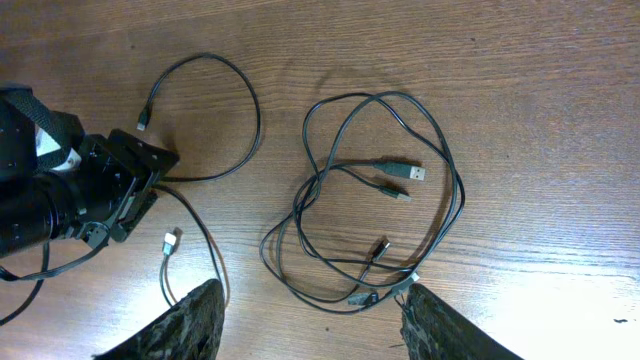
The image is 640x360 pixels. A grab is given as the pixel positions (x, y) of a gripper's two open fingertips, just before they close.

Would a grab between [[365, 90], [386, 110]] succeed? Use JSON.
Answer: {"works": true}

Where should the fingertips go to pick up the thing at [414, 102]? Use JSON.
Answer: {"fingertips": [[332, 124], [356, 150]]}

